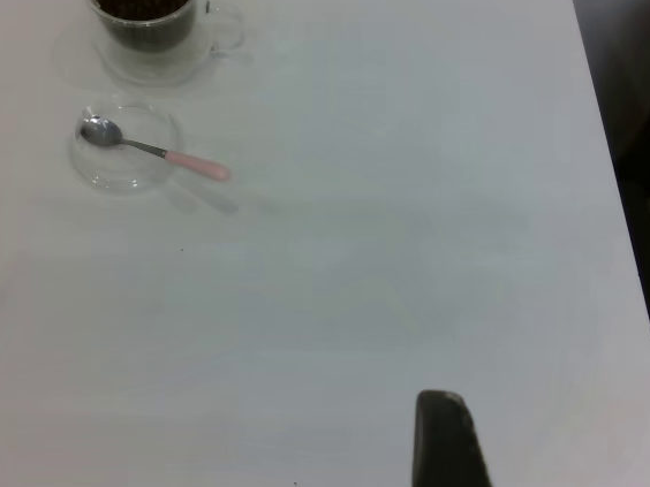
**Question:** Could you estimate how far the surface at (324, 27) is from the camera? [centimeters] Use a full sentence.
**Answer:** Looking through the camera, the surface at (324, 27) is about 62.8cm away.

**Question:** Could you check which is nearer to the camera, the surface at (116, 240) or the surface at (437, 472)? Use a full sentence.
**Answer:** Of the surface at (116, 240) and the surface at (437, 472), the one in front from the camera's view is the surface at (437, 472).

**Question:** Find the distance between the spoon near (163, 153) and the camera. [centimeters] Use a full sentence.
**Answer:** The spoon near (163, 153) lies at roughly 55.2cm from the camera.

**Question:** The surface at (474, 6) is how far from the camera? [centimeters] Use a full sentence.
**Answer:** The camera is separated from the surface at (474, 6) by 65.1cm.

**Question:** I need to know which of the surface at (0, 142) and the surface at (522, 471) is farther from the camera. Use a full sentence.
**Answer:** Of the surface at (0, 142) and the surface at (522, 471), the one with the larger depth is the surface at (0, 142).

